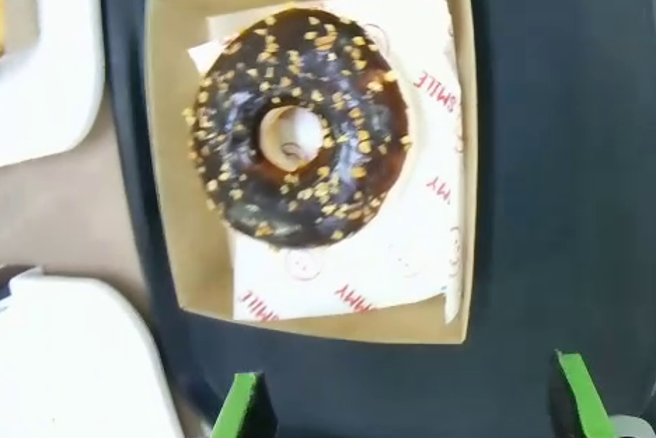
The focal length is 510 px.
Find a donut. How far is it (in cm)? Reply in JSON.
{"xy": [310, 61], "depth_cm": 17.2}
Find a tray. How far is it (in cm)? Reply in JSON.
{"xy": [597, 139], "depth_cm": 18.1}
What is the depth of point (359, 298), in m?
0.211
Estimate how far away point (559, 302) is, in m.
0.201
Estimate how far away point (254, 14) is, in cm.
20.1
